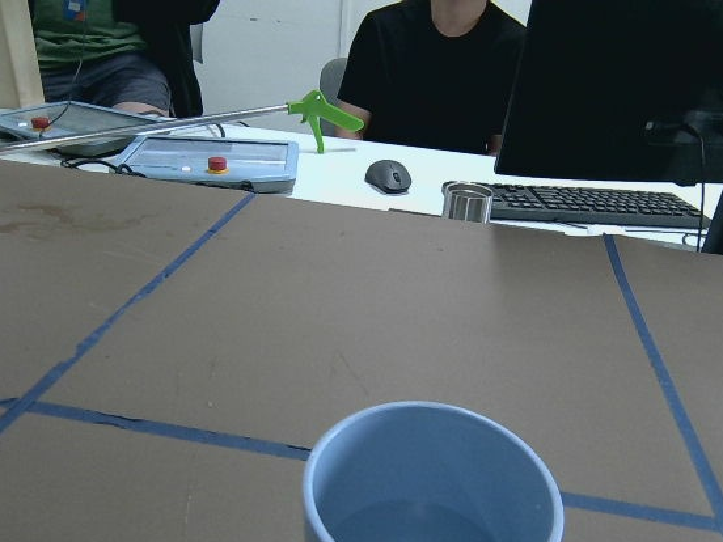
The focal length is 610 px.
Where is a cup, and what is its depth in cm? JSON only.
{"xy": [432, 509], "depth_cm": 23.5}
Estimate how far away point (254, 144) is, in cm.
114.7
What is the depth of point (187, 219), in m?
0.618
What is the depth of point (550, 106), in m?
0.692
